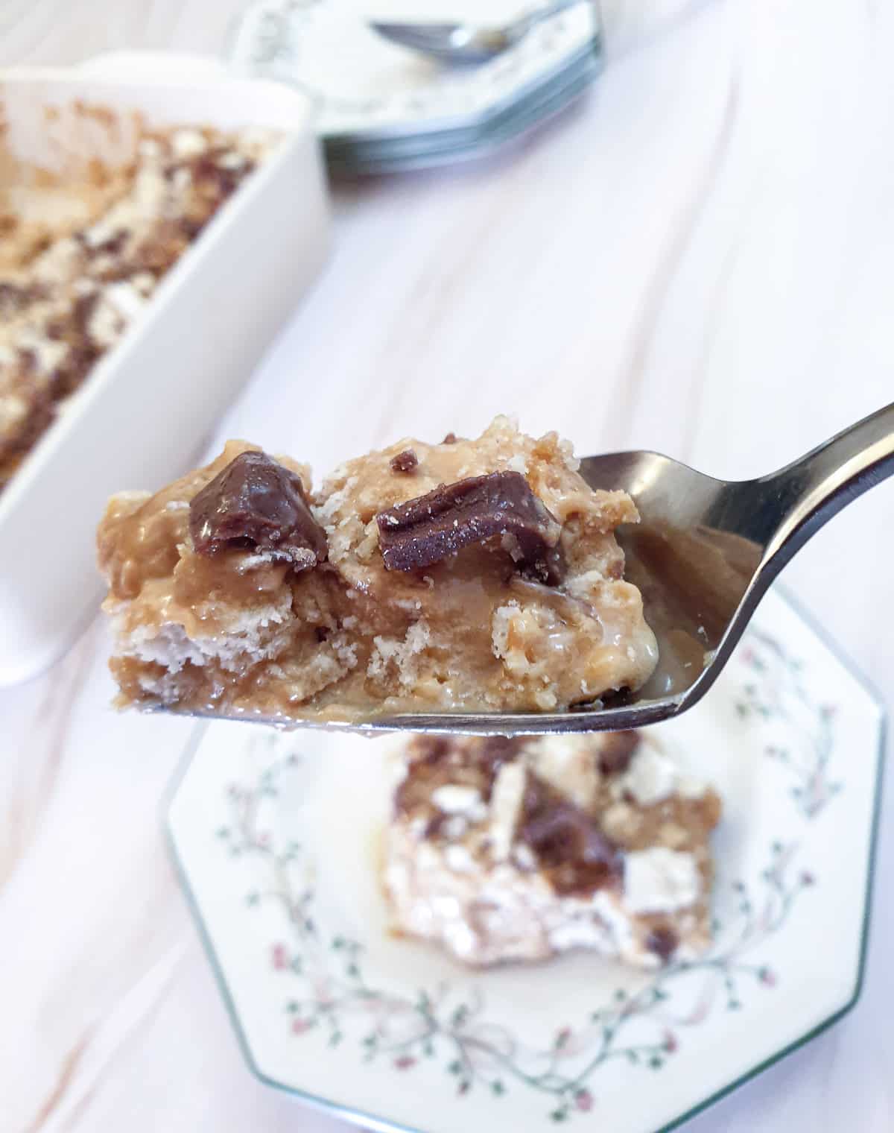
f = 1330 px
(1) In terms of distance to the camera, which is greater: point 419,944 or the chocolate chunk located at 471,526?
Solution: point 419,944
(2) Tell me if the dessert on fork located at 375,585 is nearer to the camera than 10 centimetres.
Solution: no
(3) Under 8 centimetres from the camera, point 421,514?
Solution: no
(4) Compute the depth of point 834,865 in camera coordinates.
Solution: 17.2 centimetres
